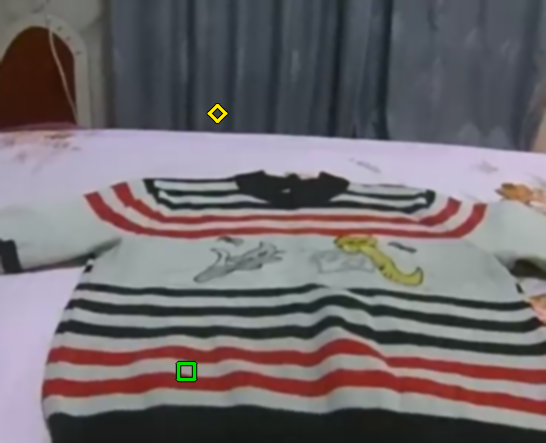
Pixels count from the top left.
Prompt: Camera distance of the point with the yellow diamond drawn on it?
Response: 74.1 inches.

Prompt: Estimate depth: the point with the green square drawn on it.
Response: 14.2 inches.

